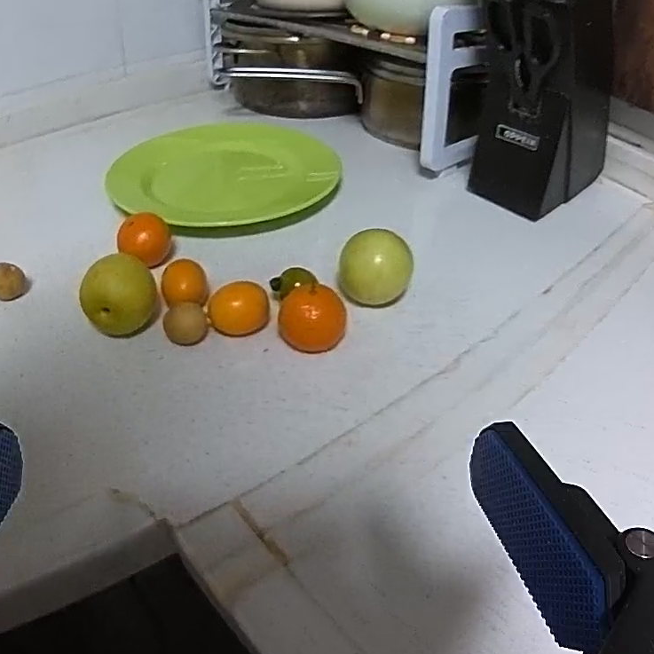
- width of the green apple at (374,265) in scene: 48 millimeters.
